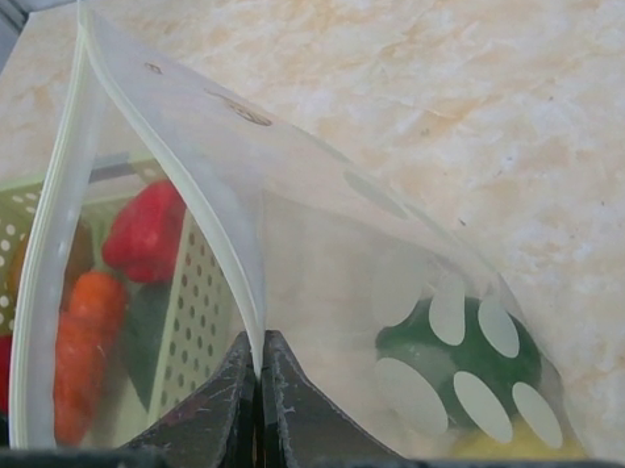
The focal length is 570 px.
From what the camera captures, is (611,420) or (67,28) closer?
(611,420)

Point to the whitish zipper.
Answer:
(48,209)

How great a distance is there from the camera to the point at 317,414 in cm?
9.1

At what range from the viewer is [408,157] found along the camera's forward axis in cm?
42.6

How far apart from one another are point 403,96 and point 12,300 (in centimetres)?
35.8

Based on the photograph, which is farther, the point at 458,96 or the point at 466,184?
the point at 458,96

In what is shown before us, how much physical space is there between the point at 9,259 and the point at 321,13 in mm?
353

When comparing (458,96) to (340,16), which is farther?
(340,16)

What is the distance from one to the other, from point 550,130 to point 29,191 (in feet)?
1.280

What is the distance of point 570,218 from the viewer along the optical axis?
0.362 m

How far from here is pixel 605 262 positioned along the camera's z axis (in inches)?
13.43

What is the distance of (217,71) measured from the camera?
1.816ft

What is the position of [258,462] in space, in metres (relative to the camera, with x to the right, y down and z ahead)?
(-0.010, 0.043, 0.104)

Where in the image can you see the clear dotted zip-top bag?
(337, 262)

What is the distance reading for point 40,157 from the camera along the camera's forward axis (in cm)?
59.1

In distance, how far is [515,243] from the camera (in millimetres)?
366

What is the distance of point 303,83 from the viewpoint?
0.503 meters

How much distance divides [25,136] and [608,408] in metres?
0.606

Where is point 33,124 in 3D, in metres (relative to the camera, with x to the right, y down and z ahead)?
(-0.314, -0.123, 0.625)
